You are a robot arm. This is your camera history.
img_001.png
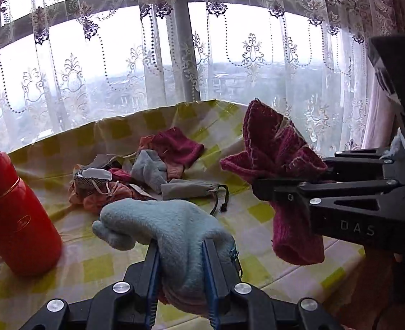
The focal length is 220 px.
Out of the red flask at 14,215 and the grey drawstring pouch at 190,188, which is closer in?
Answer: The red flask.
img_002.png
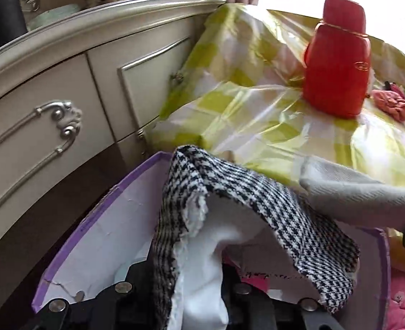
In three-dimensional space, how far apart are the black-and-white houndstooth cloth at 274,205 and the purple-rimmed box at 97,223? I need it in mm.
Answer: About 223 mm.
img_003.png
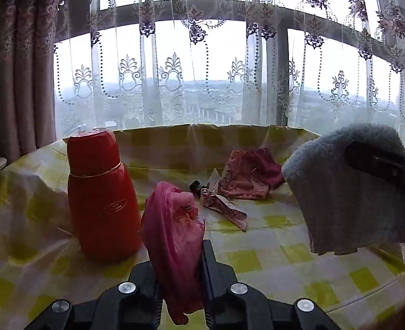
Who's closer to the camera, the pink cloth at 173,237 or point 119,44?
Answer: The pink cloth at 173,237.
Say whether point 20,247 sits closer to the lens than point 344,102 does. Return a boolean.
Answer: True
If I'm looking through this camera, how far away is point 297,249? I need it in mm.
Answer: About 393 mm.
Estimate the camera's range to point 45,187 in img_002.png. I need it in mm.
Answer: About 257 mm.
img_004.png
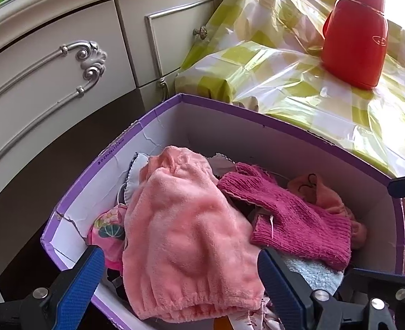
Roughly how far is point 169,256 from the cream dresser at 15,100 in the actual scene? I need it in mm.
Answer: About 251 mm.
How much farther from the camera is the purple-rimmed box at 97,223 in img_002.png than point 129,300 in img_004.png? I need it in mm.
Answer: 51 mm.
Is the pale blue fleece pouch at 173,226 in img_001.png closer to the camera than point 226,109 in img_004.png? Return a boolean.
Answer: True
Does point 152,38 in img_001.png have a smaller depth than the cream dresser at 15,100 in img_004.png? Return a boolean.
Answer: False
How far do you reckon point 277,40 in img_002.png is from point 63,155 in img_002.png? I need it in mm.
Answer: About 477 mm.
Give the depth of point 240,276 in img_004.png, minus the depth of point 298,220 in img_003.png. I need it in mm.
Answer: -322 mm.
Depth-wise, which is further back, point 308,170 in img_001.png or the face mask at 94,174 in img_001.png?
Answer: The face mask at 94,174 in img_001.png.
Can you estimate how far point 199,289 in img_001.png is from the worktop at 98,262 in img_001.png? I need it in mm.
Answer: About 318 mm.
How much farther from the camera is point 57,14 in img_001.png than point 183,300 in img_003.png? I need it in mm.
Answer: 393 mm.
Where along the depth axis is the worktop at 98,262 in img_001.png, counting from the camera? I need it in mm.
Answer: About 333 mm.
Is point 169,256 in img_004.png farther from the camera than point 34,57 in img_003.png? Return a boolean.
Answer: False
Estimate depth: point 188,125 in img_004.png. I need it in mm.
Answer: About 316 mm.
